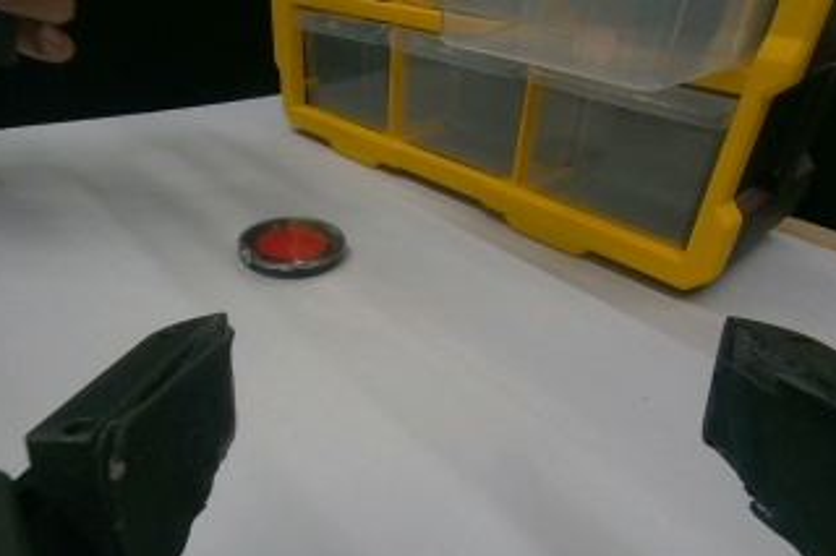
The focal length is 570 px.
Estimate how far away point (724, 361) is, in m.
0.086
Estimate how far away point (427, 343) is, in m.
0.268
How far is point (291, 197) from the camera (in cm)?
40.3
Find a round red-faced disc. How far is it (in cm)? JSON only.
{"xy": [291, 246], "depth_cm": 32.4}
